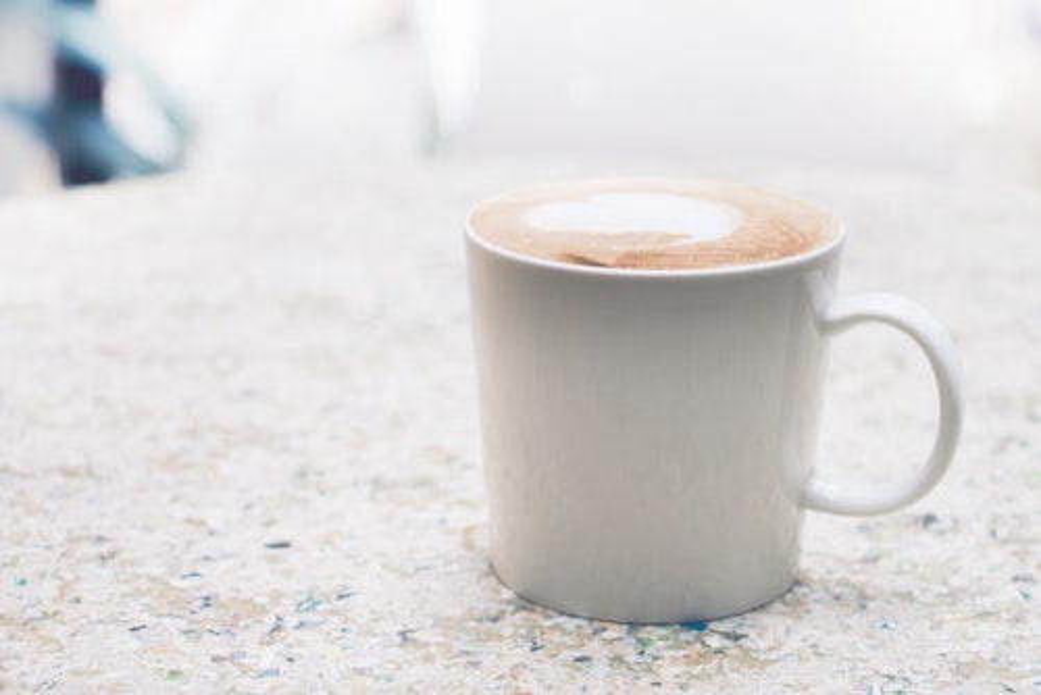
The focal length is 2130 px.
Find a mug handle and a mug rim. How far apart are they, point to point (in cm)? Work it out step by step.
Mug handle: at (946, 392), depth ≈ 47.5 cm
Mug rim: at (656, 273), depth ≈ 45.8 cm
Difference in the image plane ≈ 7.1 cm
Depth difference = 47.5 - 45.8 = 1.7 cm
Distance = √(difference in the image plane² + depth difference²) = √(7.1² + 1.7²) = 7.3 cm
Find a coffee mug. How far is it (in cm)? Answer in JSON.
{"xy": [667, 392], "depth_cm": 46.9}
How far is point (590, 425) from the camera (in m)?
0.475
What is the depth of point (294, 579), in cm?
51.6
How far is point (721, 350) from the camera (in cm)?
46.7
